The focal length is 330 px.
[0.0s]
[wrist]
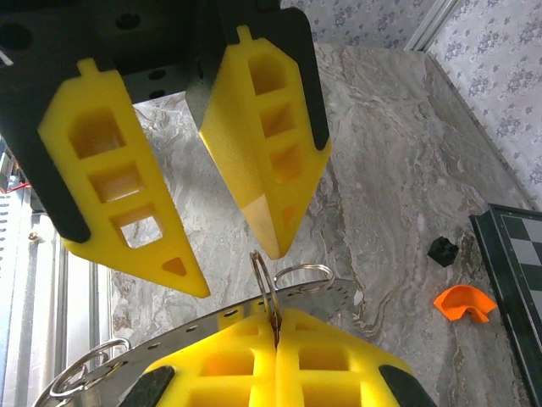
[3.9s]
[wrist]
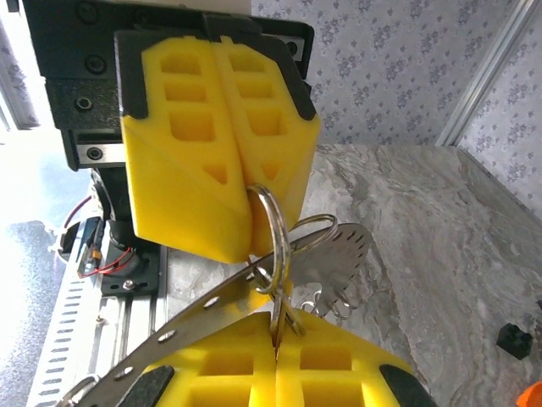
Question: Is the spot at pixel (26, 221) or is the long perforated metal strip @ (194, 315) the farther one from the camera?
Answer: The spot at pixel (26, 221) is further.

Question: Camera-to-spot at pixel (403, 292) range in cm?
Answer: Its depth is about 48.6 cm.

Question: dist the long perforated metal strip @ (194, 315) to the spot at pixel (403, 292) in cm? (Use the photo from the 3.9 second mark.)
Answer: Close to 47.0 cm.

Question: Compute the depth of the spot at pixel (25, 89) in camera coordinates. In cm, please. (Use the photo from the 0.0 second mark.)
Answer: Roughly 6.8 cm from the viewpoint.

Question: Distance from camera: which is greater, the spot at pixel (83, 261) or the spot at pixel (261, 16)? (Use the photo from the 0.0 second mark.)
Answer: I think the spot at pixel (83, 261).

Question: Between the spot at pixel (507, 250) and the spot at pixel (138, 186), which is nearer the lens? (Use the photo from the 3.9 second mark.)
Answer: The spot at pixel (138, 186) is closer to the camera.

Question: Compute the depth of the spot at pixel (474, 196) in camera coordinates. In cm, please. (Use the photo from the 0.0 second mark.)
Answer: 58.2 cm.

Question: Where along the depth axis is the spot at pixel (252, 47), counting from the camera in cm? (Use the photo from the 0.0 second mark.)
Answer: The spot at pixel (252, 47) sits about 8.8 cm away.

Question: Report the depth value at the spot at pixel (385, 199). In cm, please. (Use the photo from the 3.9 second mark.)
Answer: Around 64.4 cm.

